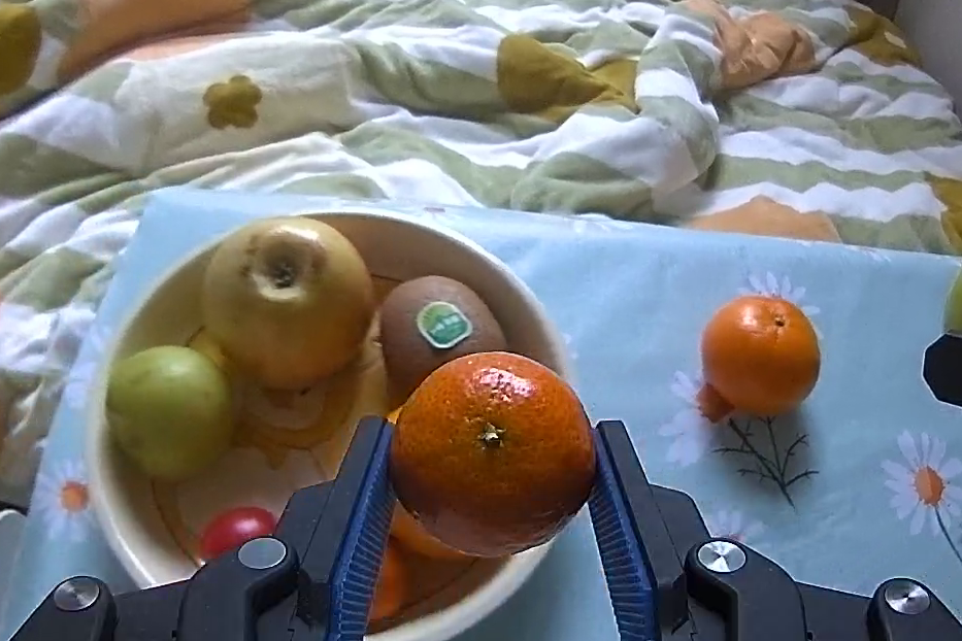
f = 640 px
Question: Suppose the yellow apple got nudged directly toward the mandarin at [494, 453]. Would it move to the right or left in the image?
Options: left | right
Answer: right

Question: In a Ken Burns effect going from the small green fruit at [171, 407] to the kiwi, does the view drift right or left?
Options: left | right
Answer: right

Question: In a pixel editor, which arrow, right or left, would you hold to drag a marker placed on the mandarin at [494, 453] over to the small green fruit at [171, 407]?
Options: left | right
Answer: left

Question: Suppose the mandarin at [494, 453] and the kiwi were shifted, keeping their distances from the camera, so it looked straight through both. Which would be at the back, the kiwi or the mandarin at [494, 453]?
Options: the kiwi | the mandarin
Answer: the kiwi

Question: Were the two exactly the same model, which would appear tinier in this gripper's view, the kiwi or the mandarin at [494, 453]?
Options: the mandarin | the kiwi
Answer: the kiwi

Question: In a mirror-image copy of this photo, is the yellow apple to the right or left of the kiwi?
Options: right | left
Answer: right

